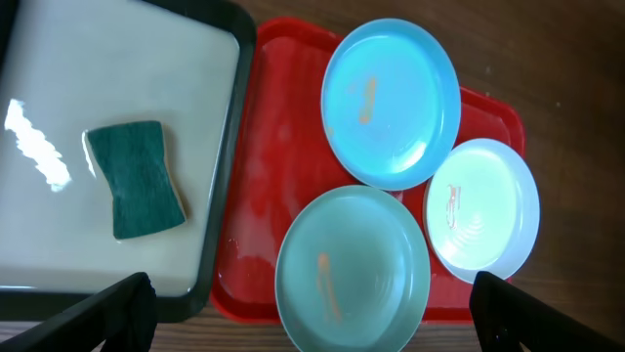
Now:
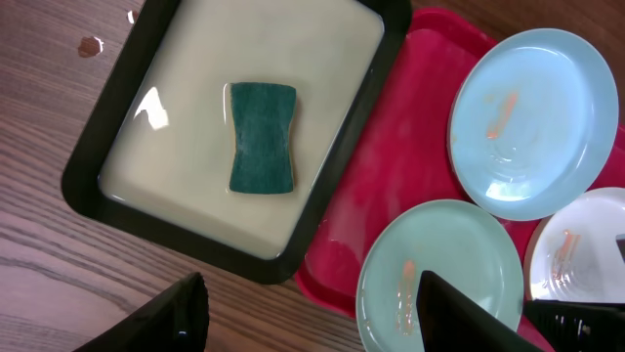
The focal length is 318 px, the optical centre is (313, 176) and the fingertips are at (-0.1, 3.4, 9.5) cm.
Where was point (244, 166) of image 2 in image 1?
[125, 211]
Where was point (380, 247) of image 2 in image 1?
[289, 250]
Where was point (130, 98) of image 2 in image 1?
out of view
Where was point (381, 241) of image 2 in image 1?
[288, 243]
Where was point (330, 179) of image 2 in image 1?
[220, 200]
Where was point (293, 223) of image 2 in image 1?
[198, 252]
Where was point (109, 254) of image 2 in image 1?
out of view
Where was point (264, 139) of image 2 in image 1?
[139, 178]
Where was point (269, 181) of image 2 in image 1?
[155, 218]
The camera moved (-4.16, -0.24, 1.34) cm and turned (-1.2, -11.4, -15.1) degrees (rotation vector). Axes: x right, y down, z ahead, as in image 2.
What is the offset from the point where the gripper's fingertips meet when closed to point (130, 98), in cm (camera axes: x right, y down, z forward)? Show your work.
Match in image 1: out of view, so can't triangulate
Depth: about 25.4 cm
Right of the camera = (x - centre x) * depth / focal length = (130 - 313) * 25.4 / 318 = -14.6 cm
Down from the camera = (y - centre y) * depth / focal length = (98 - 176) * 25.4 / 318 = -6.2 cm
From the fingertips = (right, down, depth) - fingertips = (-14.6, -6.2, 25.4) - (-0.1, 3.4, 9.5) = (-14.5, -9.6, 15.9) cm
Would the fingertips close on that exact spot? no
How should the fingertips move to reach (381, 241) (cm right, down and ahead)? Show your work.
Match in image 1: (288, 243)
Lens distortion: small
With the camera's turn undone = (288, 243) rotated by (1.2, 11.4, 15.1) degrees = (335, 236)
Parallax in x = 335 - 381 = -46 px
Pixels from centre = 335 - 313 = 22 px
Depth = (focal length * move right - pixels from centre * move ahead) / parallax = (318 * (-4.16) - 22 * 1.34) / (-46) = (-1322.88 - 29.48) / (-46) = -1352.36 / (-46) = 29.4 cm
Right of the camera = (x - centre x) * depth / focal length = (381 - 313) * 29.4 / 318 = 6.3 cm
Down from the camera = (y - centre y) * depth / focal length = (241 - 176) * 29.4 / 318 = 6.0 cm
From the fingertips = (right, down, depth) - fingertips = (6.3, 6.0, 29.4) - (-0.1, 3.4, 9.5) = (6.4, 2.6, 19.9) cm
Would the fingertips close on that exact spot? no
